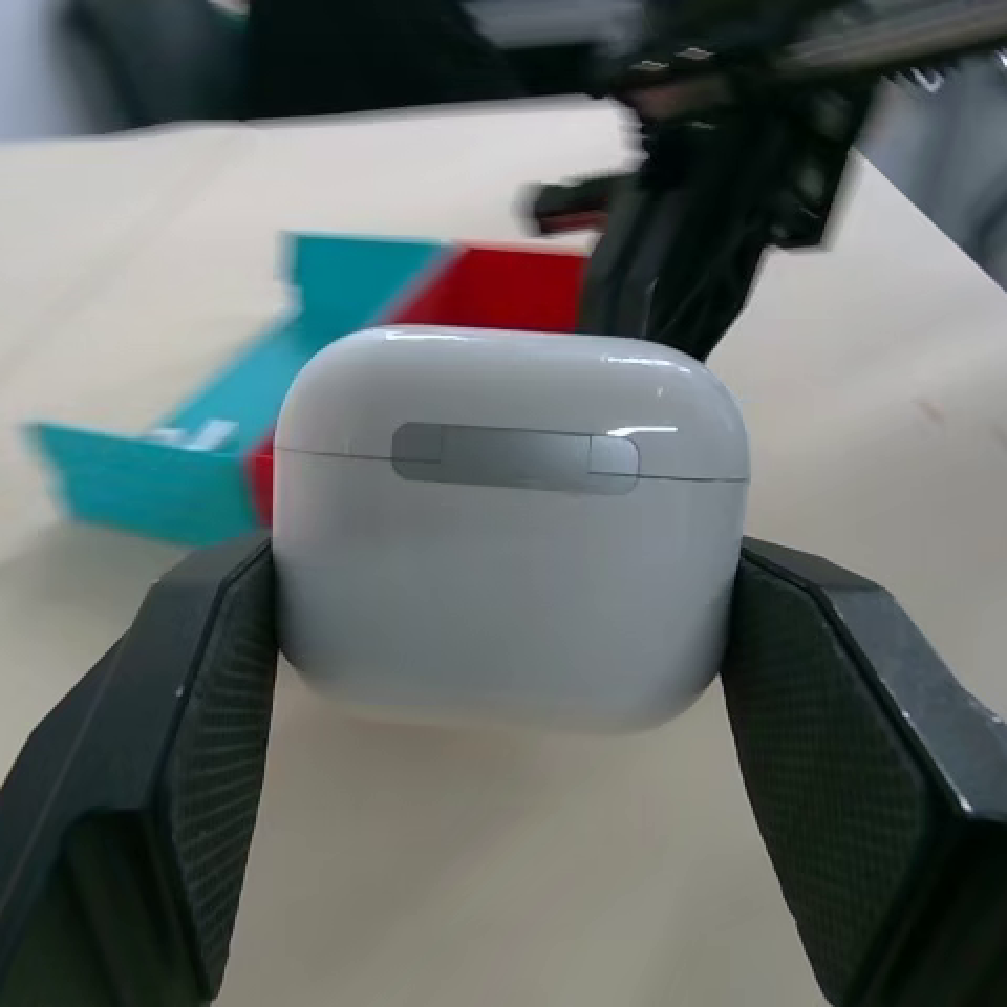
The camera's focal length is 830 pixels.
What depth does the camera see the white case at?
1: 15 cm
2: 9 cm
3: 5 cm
2
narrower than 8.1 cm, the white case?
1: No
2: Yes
2
